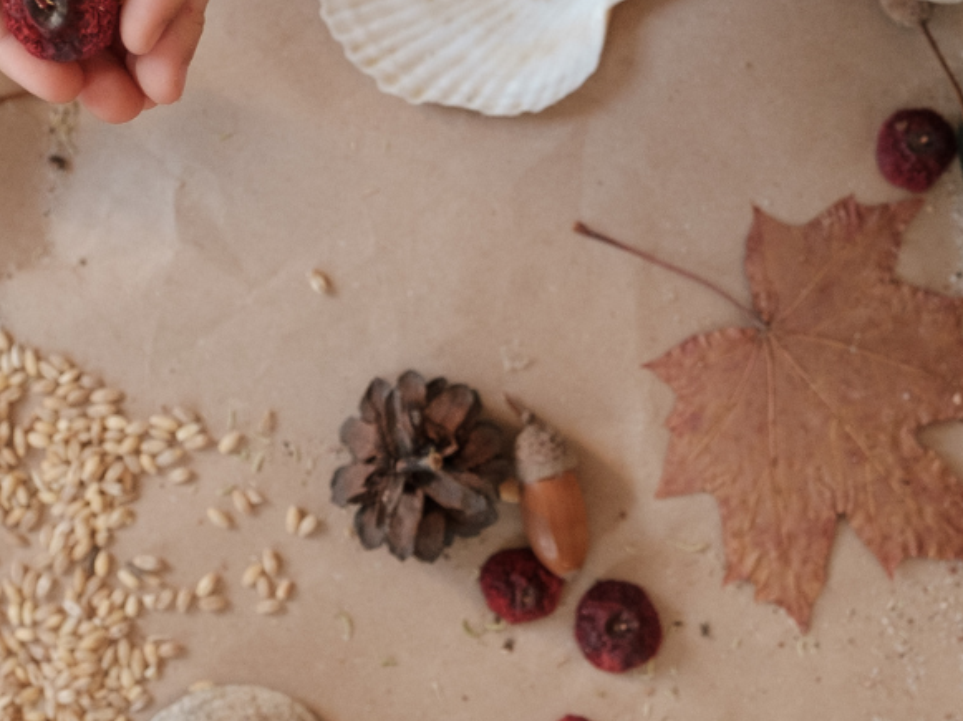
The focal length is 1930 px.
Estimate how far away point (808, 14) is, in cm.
47.7
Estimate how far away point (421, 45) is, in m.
0.475
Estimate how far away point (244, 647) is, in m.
0.465
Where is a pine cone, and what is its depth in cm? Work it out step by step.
Position in the image: (421, 466)
Endpoints: (403, 559), (440, 375)
Size in pixels = √((440 - 403)² + (559 - 375)²) = 188 px
Physical size ≈ 4.4 cm
Distance = focal length · physical size / size in pixels = 1930 · 4.4 / 188 = 45.2 cm
